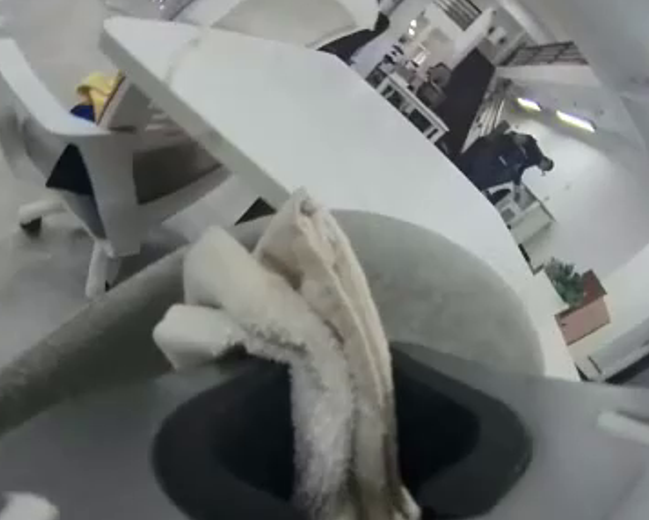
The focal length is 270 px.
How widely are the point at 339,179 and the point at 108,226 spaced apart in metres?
0.389

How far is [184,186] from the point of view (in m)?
0.478

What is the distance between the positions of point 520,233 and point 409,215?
177.09 inches

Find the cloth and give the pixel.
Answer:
(297, 297)

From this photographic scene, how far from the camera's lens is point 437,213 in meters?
0.314

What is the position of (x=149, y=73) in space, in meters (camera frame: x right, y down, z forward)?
(-0.105, -0.106, 0.121)

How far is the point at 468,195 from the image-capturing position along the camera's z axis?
0.571 m

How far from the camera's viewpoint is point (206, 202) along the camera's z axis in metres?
1.085

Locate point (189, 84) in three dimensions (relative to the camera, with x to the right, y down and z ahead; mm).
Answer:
(-85, -106, 138)

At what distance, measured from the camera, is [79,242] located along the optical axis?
648mm

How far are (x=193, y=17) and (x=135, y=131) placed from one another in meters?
0.192

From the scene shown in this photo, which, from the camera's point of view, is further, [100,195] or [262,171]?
[100,195]

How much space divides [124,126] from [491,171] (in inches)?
95.67

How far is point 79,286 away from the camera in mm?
605

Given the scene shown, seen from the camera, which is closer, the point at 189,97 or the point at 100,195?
the point at 189,97

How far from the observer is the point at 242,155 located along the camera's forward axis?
0.140m

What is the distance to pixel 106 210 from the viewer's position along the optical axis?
348mm
